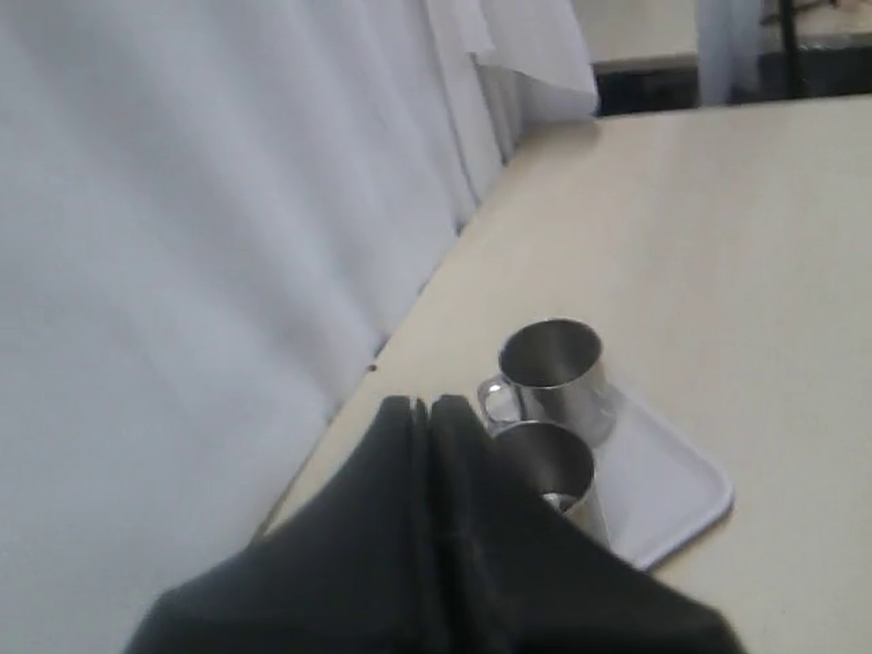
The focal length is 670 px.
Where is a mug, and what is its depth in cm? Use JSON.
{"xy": [552, 371], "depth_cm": 57.8}
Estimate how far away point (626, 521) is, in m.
0.490
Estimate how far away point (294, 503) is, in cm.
60.0
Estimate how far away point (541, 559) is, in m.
0.066
